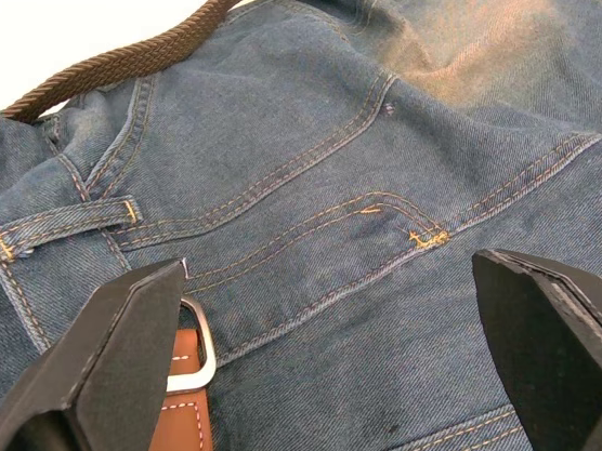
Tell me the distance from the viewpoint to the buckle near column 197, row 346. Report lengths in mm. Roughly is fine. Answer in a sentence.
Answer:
The buckle near column 197, row 346 sits 145 millimeters from the camera.
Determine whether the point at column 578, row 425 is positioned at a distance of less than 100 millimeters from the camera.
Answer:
Yes
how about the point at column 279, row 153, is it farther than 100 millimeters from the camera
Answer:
Yes
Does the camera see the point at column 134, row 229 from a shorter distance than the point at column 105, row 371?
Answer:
No
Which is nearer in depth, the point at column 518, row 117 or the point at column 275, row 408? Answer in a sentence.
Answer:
For the point at column 518, row 117 versus the point at column 275, row 408, closer to the camera is the point at column 275, row 408.
